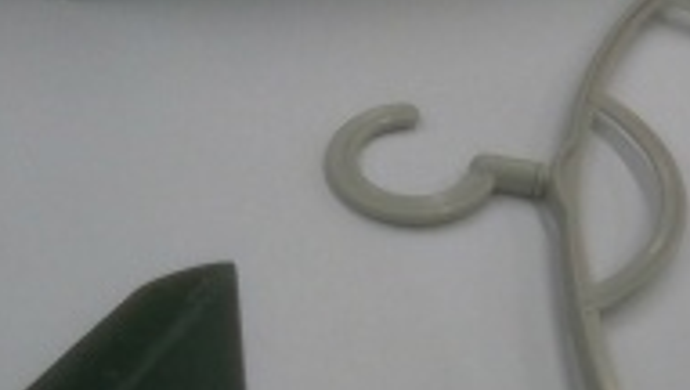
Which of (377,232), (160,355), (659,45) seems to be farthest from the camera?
(659,45)

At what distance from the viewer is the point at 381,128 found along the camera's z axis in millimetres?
313

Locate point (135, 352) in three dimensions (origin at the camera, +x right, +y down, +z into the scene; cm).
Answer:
(-2.0, 1.5, 7.8)

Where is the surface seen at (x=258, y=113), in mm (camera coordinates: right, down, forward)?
(-33, -31, 319)

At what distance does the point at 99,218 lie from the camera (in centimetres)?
27.7

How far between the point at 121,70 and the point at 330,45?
0.087 m

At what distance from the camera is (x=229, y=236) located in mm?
273

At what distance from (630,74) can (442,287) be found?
0.163 m

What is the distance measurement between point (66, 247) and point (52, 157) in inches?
1.75

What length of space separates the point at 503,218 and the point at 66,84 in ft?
0.581

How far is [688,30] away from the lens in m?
0.384

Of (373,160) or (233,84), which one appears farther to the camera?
(233,84)

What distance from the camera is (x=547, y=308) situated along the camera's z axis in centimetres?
25.4

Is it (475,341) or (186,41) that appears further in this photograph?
(186,41)

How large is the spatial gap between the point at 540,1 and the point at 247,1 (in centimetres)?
14.3

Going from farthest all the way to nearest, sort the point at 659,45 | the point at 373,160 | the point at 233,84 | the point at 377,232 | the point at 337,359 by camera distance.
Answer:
the point at 659,45 > the point at 233,84 > the point at 373,160 > the point at 377,232 > the point at 337,359

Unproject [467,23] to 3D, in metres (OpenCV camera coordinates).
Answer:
(0.059, -0.081, 0.375)

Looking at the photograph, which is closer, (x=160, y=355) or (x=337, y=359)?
(x=160, y=355)

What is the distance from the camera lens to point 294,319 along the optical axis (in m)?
0.248

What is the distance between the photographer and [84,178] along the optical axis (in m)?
0.290

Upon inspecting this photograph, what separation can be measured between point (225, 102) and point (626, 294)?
17.1 centimetres

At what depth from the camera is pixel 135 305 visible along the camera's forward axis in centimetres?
8.9

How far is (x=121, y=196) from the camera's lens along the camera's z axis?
28.4 centimetres
